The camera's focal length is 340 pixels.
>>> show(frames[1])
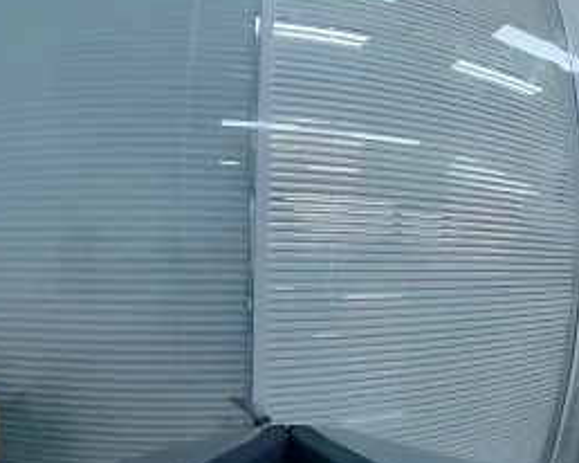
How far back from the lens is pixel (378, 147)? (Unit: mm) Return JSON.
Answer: {"estimate_mm": 707}
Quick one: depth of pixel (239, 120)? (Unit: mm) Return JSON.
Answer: {"estimate_mm": 652}
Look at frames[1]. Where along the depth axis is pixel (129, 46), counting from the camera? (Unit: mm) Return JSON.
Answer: {"estimate_mm": 606}
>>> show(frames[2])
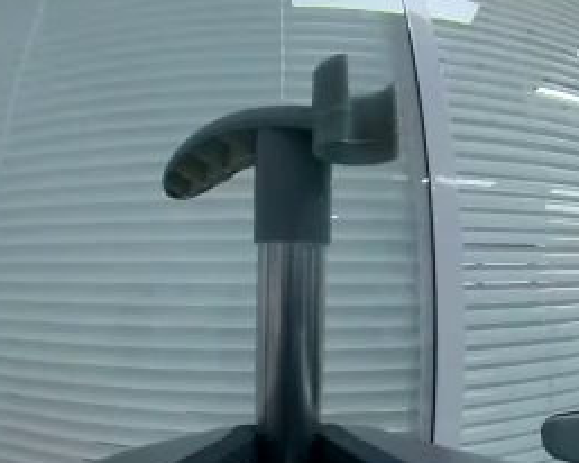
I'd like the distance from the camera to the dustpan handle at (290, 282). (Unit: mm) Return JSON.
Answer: {"estimate_mm": 94}
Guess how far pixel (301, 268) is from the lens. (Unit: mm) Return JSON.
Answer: {"estimate_mm": 94}
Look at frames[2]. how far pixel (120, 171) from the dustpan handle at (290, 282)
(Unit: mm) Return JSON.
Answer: {"estimate_mm": 301}
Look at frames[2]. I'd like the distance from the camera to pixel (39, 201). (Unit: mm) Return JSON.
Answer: {"estimate_mm": 316}
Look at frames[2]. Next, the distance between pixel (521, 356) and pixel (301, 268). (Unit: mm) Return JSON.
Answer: {"estimate_mm": 348}
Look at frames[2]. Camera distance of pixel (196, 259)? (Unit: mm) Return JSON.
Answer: {"estimate_mm": 316}
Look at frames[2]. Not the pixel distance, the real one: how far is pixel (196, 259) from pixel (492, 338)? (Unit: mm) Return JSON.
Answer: {"estimate_mm": 313}
